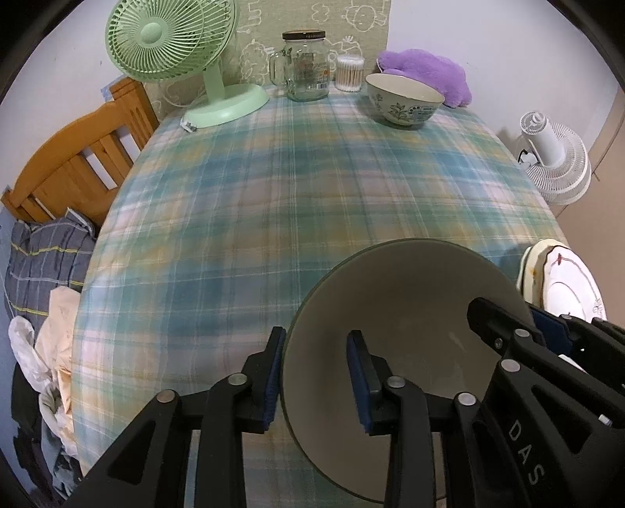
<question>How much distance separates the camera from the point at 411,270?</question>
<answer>4.7 inches</answer>
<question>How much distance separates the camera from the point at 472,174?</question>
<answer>10.6 inches</answer>
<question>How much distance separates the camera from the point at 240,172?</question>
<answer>10.4 inches</answer>
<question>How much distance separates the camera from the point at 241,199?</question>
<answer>9.6 inches</answer>
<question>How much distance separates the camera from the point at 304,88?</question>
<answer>12.9 inches</answer>
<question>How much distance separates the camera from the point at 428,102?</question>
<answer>9.3 inches</answer>
